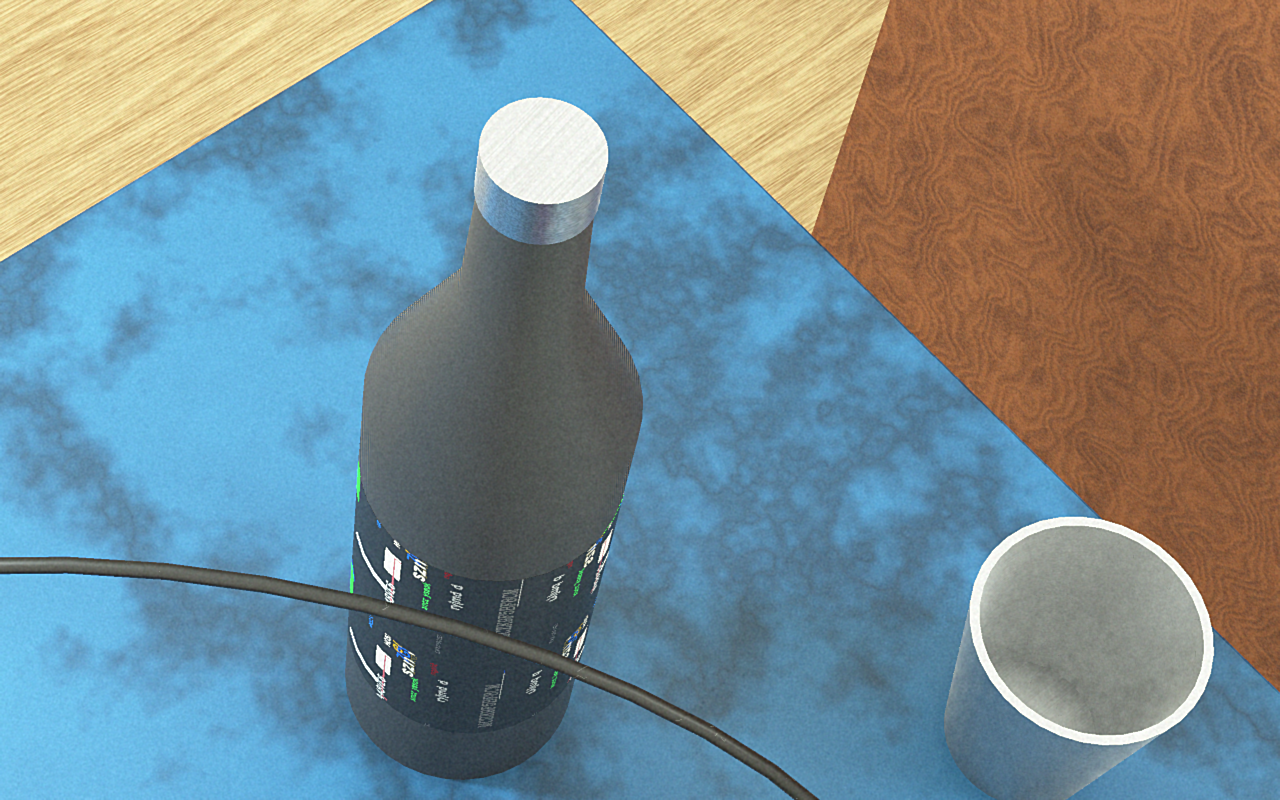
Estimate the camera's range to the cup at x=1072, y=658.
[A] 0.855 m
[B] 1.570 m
[A]
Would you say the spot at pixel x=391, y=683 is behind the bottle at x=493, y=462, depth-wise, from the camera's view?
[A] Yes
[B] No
[A]
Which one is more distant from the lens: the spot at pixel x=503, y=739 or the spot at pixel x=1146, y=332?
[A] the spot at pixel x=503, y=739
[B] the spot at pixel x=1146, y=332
[B]
